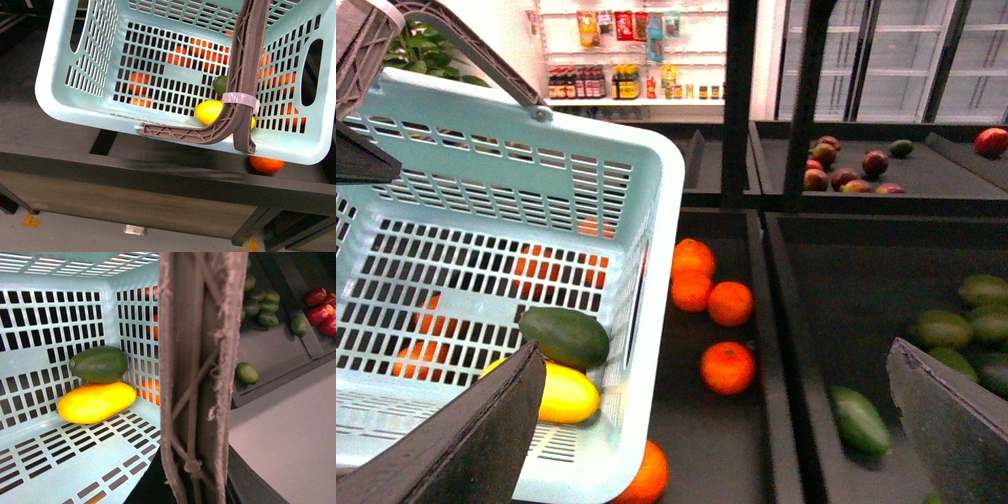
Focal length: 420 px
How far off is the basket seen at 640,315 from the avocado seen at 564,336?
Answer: 13.8 centimeters
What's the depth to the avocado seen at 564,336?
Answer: 41.7 centimeters
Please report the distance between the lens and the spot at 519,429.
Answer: 8.6 centimeters
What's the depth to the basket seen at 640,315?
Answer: 31.3 centimeters
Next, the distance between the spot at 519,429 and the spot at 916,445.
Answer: 8.5 centimeters
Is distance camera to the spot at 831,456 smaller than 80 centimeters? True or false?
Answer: true
